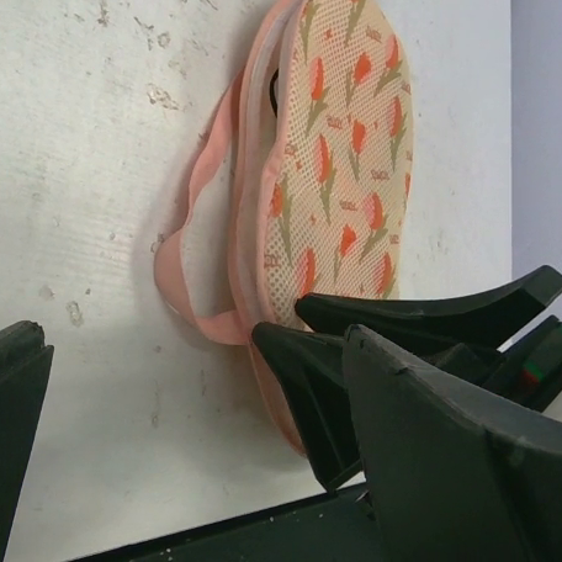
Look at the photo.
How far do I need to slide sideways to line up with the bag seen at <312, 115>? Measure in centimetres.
From here, 6 centimetres right.
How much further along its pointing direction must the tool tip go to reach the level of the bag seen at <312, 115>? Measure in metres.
Approximately 0.18 metres.
